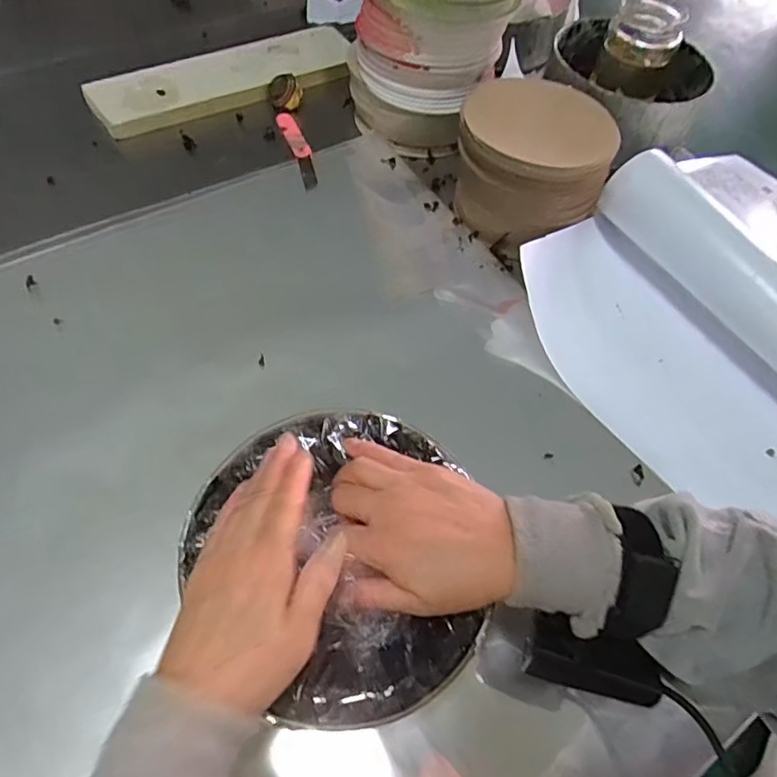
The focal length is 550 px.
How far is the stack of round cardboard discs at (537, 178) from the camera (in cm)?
56.5
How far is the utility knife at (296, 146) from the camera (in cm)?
65.4
